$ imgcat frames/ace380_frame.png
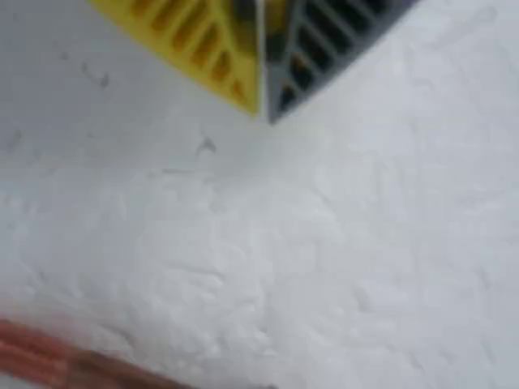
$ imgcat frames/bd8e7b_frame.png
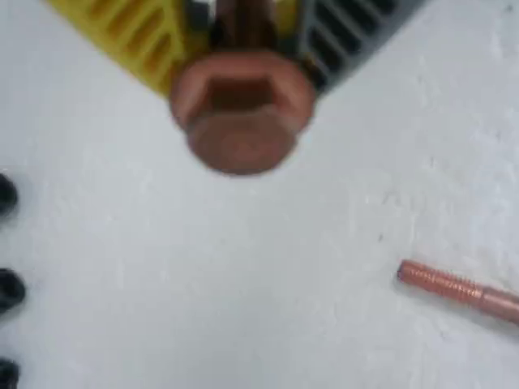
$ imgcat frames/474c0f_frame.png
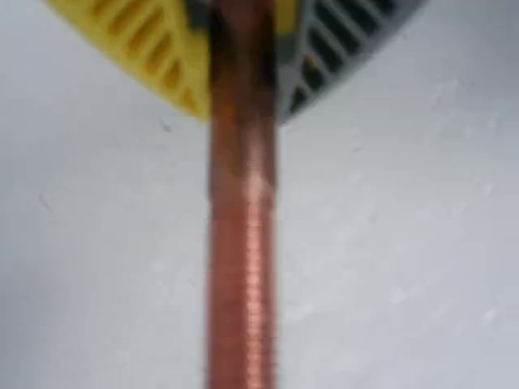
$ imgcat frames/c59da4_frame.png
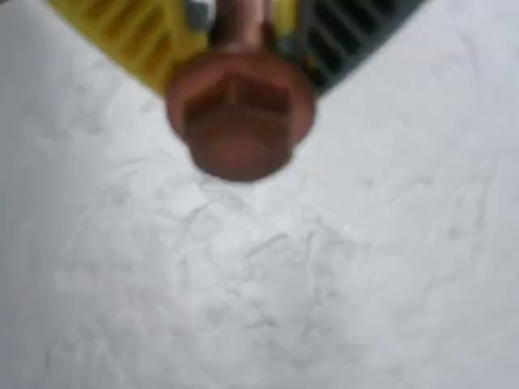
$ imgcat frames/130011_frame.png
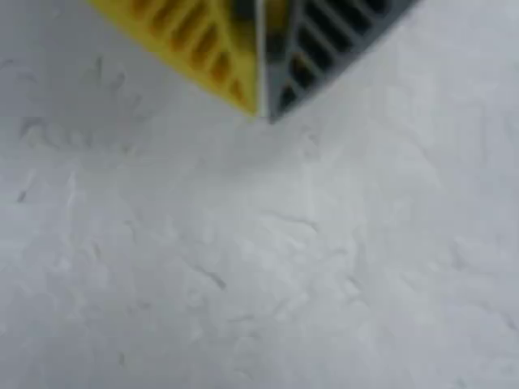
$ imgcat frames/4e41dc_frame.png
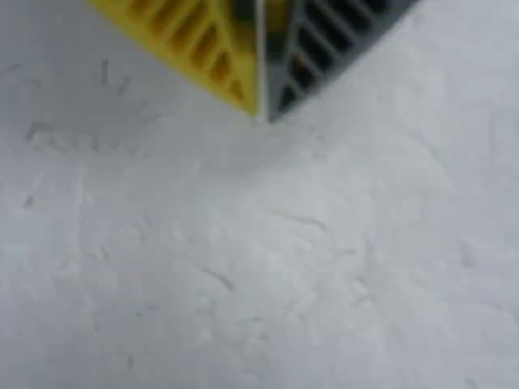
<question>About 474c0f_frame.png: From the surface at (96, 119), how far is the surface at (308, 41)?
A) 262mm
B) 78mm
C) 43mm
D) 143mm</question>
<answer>D</answer>
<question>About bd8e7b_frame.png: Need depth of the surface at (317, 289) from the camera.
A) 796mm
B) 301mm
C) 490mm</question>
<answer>B</answer>
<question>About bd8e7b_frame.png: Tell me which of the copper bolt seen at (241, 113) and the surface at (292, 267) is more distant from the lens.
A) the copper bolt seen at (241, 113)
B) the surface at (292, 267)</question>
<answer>B</answer>
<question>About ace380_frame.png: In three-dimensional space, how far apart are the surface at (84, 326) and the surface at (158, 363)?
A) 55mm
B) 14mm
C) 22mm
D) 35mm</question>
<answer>D</answer>
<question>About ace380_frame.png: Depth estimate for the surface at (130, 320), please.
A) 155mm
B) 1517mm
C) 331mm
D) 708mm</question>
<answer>A</answer>
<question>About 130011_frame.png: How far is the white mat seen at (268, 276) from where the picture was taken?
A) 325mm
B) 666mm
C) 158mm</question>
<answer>C</answer>
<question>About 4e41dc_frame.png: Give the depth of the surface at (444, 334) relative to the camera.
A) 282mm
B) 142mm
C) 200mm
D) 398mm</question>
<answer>B</answer>
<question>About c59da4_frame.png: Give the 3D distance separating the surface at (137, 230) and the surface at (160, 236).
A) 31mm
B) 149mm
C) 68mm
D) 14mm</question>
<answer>D</answer>
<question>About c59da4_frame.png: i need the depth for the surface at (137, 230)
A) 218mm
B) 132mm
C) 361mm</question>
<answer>A</answer>
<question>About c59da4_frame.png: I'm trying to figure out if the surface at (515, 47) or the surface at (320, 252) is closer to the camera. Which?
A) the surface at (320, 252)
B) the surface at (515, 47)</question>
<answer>B</answer>
